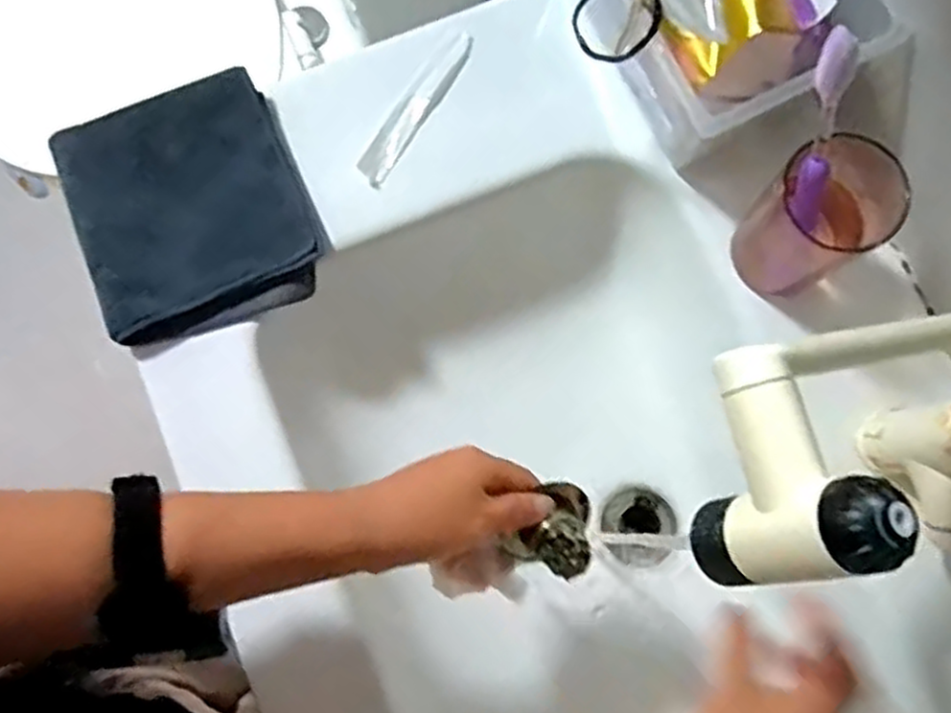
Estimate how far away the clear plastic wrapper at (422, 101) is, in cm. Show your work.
Edges: (465, 32), (367, 179)
Real size ≈ 12.7 cm
Size in pixels = sqrt((465 - 367)^2 + (179 - 32)^2) = 177 px
Focal length ≈ 770 px
Depth = focal length * real size / size in pixels = 770 * 12.7 / 177 = 55.2 cm
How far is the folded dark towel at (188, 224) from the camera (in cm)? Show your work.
Edges: (153, 97), (234, 324)
Real size ≈ 16.4 cm
Size in pixels = sqrt((234 - 153)^2 + (324 - 97)^2) = 241 px
Depth = focal length * real size / size in pixels = 770 * 16.4 / 241 = 52.4 cm
